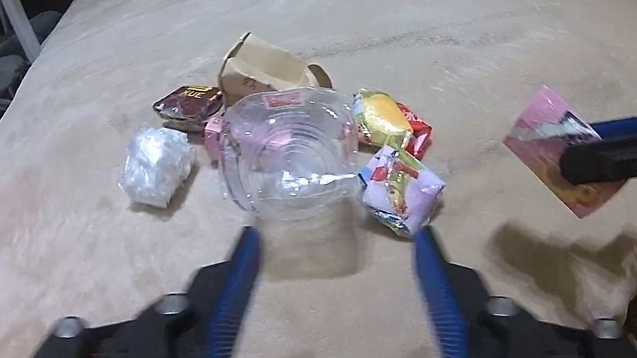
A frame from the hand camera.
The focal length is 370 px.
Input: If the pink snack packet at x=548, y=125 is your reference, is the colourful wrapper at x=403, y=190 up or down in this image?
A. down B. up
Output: A.
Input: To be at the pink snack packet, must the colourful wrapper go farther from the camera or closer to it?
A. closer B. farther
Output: A.
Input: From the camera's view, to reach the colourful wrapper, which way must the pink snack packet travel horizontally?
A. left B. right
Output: A.
